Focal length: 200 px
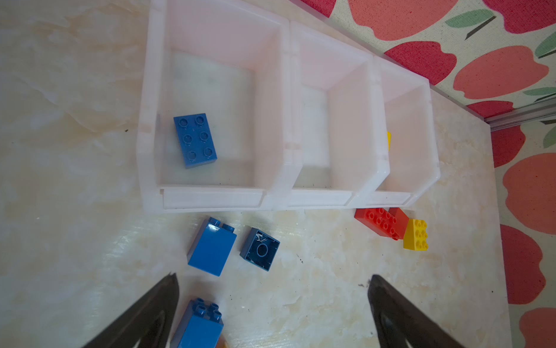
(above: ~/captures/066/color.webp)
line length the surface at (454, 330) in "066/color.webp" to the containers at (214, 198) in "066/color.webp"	49.7 centimetres.
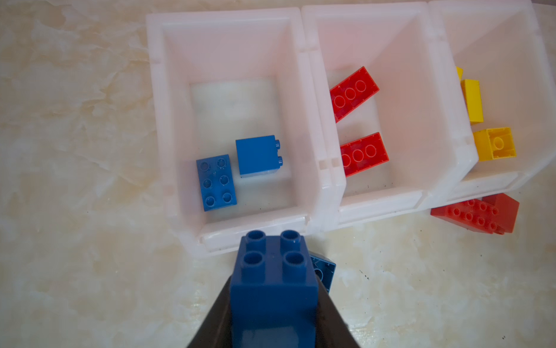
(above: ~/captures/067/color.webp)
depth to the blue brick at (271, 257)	8.5 centimetres.
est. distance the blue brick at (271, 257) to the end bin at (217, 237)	9.6 centimetres.
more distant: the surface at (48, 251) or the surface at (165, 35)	The surface at (48, 251).
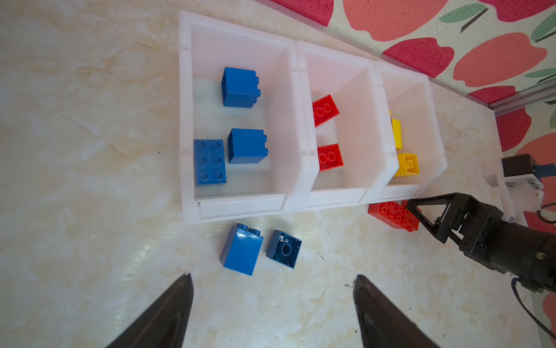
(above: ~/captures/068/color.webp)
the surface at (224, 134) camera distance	24.9 centimetres.
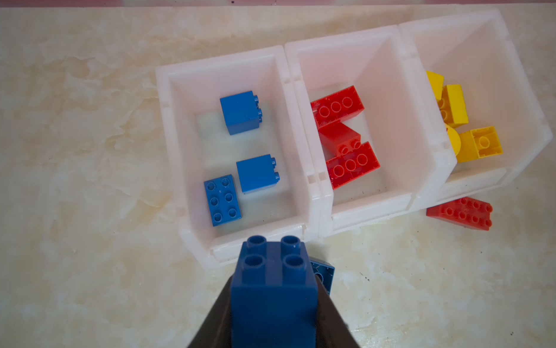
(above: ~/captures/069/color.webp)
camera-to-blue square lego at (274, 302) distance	6.8 centimetres.
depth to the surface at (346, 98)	24.2 centimetres.
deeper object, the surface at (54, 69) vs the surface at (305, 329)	The surface at (54, 69).
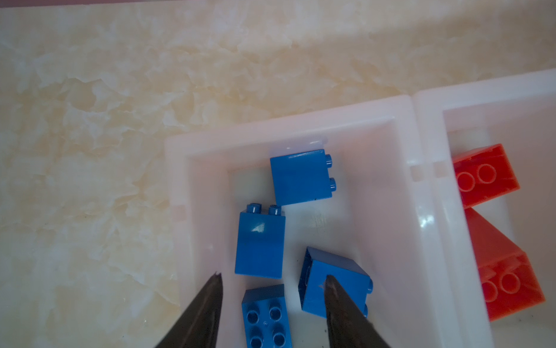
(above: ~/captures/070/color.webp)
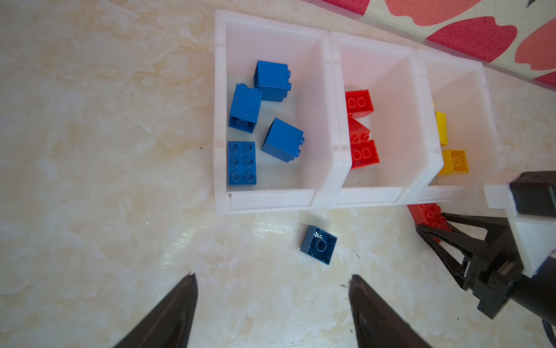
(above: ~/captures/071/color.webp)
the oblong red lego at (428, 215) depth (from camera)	28.5 centimetres.
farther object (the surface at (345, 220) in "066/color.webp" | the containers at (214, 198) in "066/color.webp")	The surface at (345, 220) in "066/color.webp".
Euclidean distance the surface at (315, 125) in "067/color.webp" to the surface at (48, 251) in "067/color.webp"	26.7 centimetres.
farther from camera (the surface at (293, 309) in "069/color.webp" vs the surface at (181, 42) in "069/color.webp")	The surface at (181, 42) in "069/color.webp".
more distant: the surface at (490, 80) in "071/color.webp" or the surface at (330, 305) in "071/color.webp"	The surface at (490, 80) in "071/color.webp".
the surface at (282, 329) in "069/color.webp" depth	7.0 centimetres.
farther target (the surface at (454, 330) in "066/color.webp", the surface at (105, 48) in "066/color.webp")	The surface at (454, 330) in "066/color.webp".
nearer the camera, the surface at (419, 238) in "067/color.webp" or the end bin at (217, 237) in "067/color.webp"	The end bin at (217, 237) in "067/color.webp".
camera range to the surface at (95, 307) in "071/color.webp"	18.5 centimetres.
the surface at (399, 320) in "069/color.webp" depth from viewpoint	23.6 centimetres.
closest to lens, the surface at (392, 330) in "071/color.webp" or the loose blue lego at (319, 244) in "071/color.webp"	The surface at (392, 330) in "071/color.webp".
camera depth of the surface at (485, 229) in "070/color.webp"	13.7 centimetres.
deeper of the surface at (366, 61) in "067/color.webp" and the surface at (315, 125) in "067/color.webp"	The surface at (366, 61) in "067/color.webp".
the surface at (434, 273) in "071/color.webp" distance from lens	29.8 centimetres.
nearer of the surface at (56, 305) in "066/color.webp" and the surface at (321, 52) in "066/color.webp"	The surface at (56, 305) in "066/color.webp".
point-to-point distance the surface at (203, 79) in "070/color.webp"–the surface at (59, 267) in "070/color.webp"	19.7 centimetres.
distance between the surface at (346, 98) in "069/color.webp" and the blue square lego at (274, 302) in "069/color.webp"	23.1 centimetres.
